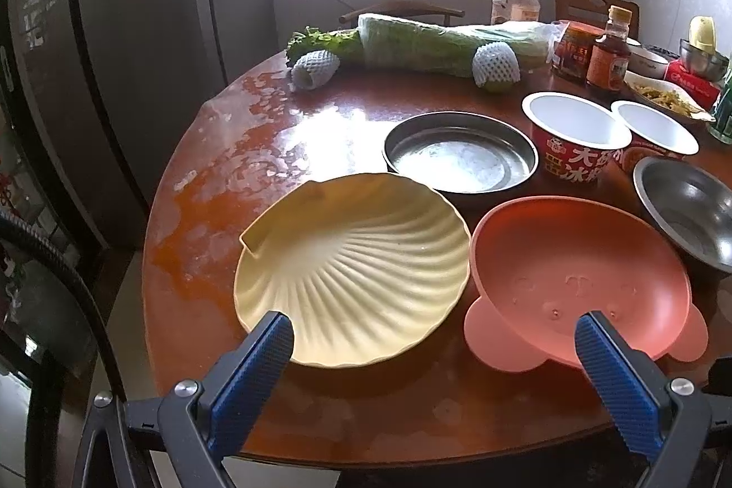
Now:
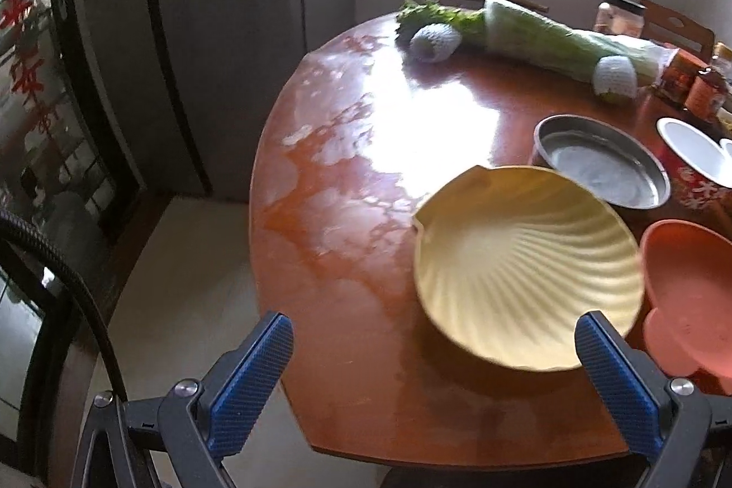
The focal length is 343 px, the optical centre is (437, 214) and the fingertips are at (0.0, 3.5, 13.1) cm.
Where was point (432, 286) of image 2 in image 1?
[256, 298]
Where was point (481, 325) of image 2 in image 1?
[302, 330]
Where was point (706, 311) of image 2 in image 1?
[586, 290]
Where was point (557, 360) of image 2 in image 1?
[371, 356]
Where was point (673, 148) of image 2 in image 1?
[536, 122]
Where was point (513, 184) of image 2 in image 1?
[348, 192]
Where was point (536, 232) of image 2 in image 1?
[368, 235]
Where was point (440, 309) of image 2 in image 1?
[259, 319]
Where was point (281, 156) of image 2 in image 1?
[170, 200]
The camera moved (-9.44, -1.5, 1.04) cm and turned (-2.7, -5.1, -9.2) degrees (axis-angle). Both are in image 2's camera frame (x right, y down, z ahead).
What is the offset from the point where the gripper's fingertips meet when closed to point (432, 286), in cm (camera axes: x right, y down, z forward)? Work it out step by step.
Same point in image 1: (256, 298)
Lens distortion: too large to triangulate
Estimated depth ≈ 18.1 cm
Right of the camera = (x - centre x) × depth / focal length = (432 - 437) × 18.1 / 343 = -0.3 cm
Down from the camera = (y - centre y) × depth / focal length = (286 - 214) × 18.1 / 343 = 3.8 cm
Offset = (right, down, depth) - fingertips = (-0.3, 3.8, 18.1) - (0.0, 3.5, 13.1) = (-0.3, 0.3, 5.0) cm
Between the fingers? no
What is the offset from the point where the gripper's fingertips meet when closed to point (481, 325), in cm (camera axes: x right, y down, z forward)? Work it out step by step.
Same point in image 1: (302, 330)
Lens distortion: too large to triangulate
Estimated depth ≈ 17.5 cm
Right of the camera ≈ 2.3 cm
Down from the camera ≈ 5.9 cm
Offset = (right, down, depth) - fingertips = (2.3, 5.9, 17.5) - (0.0, 3.5, 13.1) = (2.3, 2.4, 4.4) cm
Between the fingers? no
